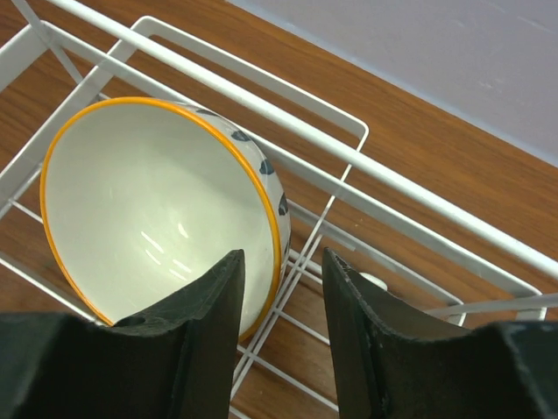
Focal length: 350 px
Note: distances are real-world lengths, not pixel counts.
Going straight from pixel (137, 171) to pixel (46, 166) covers 0.036 metres.
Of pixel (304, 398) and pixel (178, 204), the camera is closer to pixel (178, 204).
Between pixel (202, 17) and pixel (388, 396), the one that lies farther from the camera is pixel (202, 17).
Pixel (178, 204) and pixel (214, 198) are 0.020 metres apart.
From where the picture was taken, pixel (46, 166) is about 0.148 metres away.
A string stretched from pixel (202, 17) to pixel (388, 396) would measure 0.338 metres.
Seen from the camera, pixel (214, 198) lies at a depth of 0.170 metres.
